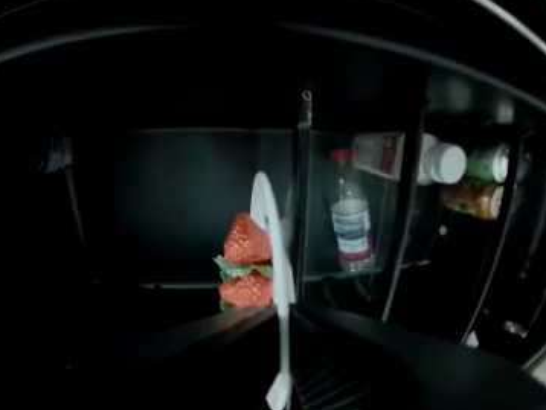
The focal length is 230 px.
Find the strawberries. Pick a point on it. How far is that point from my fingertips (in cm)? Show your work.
Where the fingertips would meet: at (272, 294), depth ≈ 10.7 cm
Strawberries: at (246, 244), depth ≈ 14.6 cm
Ahead = object depth - fingertip depth = 14.6 - 10.7 = 3.9 cm
Right of the fingertips ≈ -1.9 cm
Down from the fingertips ≈ -1.5 cm
Distance = √(ahead² + right² + down²) = √(3.9² + (-1.9)² + (-1.5)²) = 4.6 cm
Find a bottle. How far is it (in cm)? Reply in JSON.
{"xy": [350, 224], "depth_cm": 37.6}
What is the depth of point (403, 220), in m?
0.13
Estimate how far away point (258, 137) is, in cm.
33.8
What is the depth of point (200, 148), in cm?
33.0
